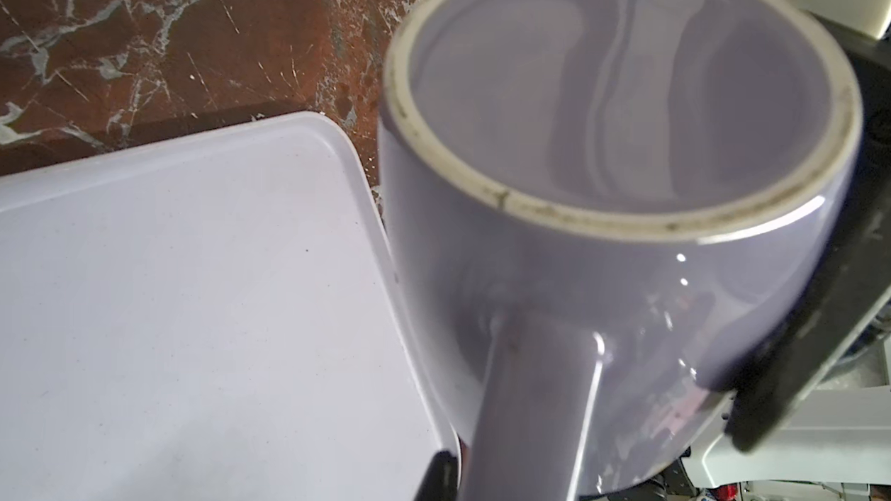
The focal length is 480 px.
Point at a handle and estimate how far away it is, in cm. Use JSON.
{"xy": [518, 482], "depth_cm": 6.2}
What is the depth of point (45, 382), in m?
0.170
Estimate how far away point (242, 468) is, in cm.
22.4
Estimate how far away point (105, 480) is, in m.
0.180
